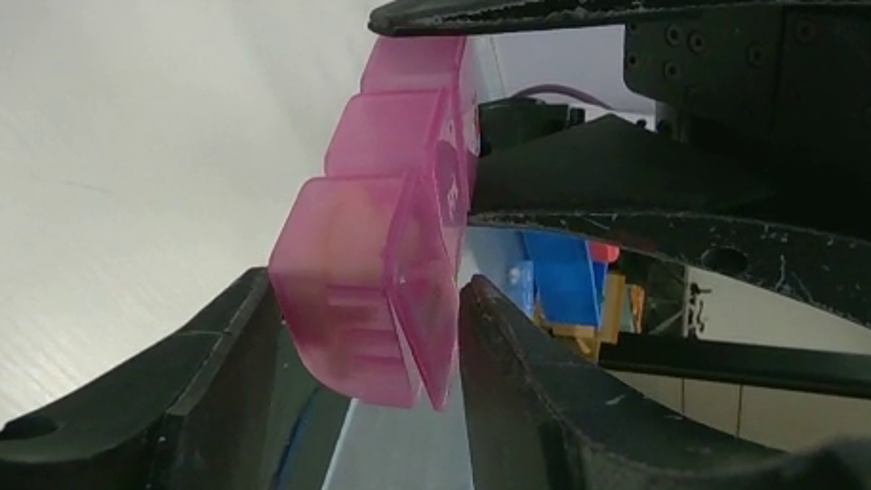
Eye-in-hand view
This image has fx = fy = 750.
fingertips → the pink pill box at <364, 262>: 3.0 centimeters
